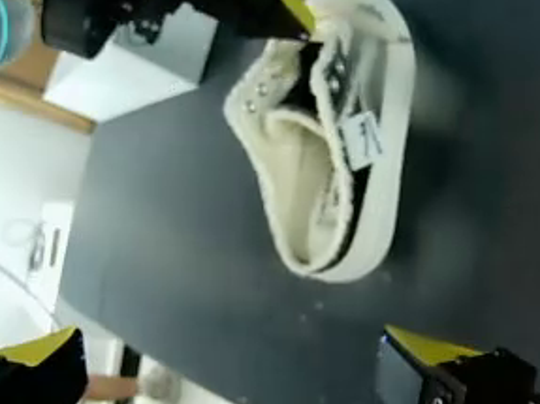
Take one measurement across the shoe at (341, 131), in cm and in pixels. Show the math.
Real span: about 13.3 cm
Edge pixels: (225, 115), (406, 140)
Span in the image = sqrt((406 - 225)^2 + (140 - 115)^2) = 183 px
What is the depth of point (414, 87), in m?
0.284
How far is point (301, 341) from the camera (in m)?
0.303
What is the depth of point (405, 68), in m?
0.263
